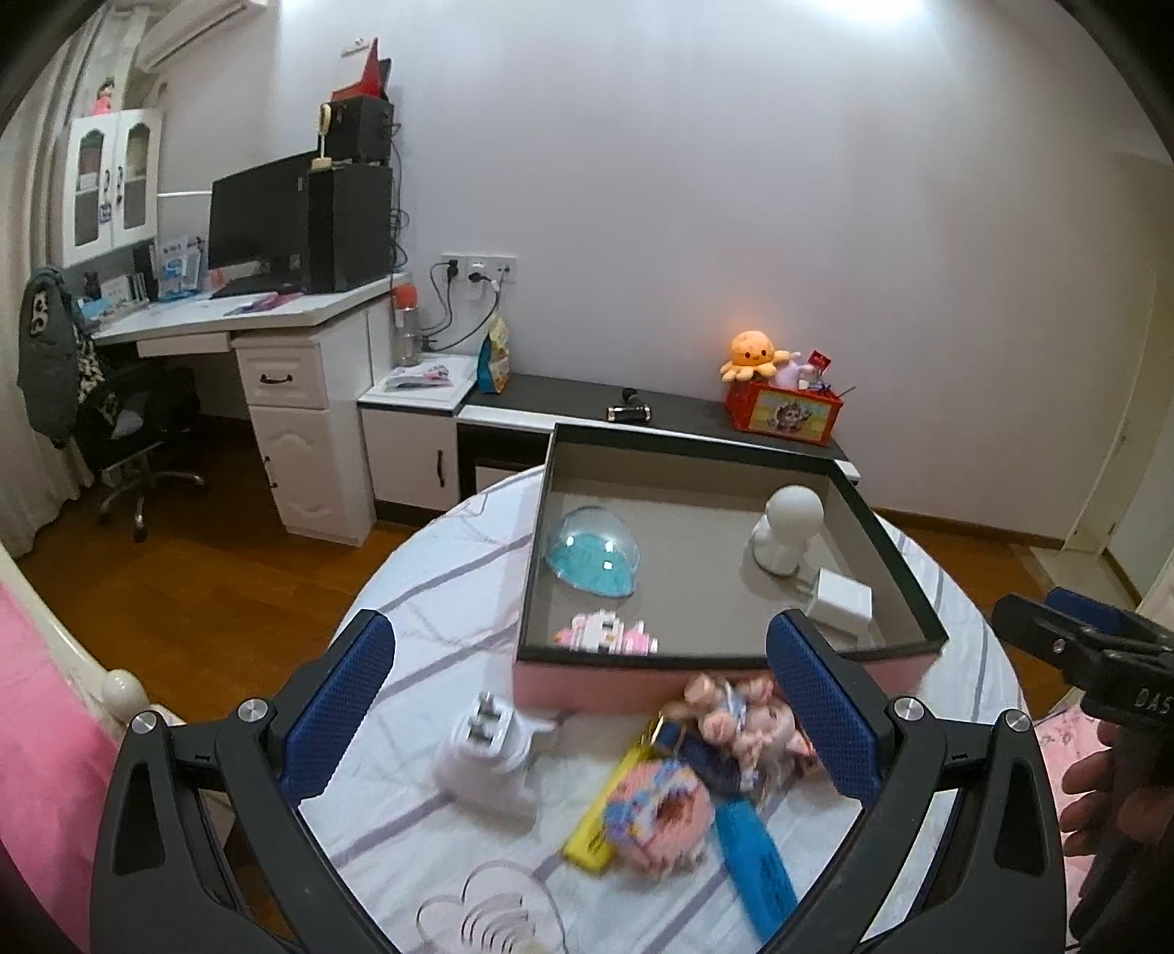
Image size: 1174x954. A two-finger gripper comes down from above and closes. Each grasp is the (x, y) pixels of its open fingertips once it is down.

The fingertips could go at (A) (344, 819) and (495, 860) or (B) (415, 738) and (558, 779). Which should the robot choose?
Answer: B

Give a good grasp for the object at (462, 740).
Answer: [[436, 713], [563, 800]]

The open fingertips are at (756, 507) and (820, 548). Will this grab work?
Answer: Yes

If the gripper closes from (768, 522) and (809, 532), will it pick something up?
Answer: No

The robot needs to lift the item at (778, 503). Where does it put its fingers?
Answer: [[751, 516], [825, 538]]

